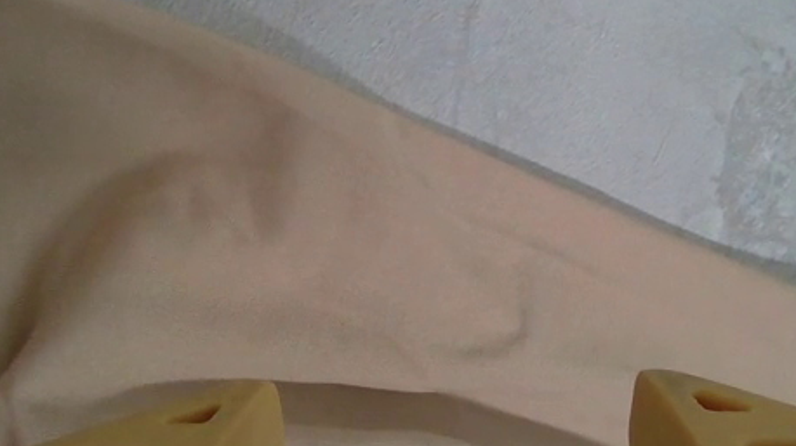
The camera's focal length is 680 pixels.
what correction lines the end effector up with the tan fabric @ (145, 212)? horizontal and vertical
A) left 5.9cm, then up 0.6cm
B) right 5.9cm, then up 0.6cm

A

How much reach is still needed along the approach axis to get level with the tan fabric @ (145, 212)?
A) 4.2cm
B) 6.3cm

A

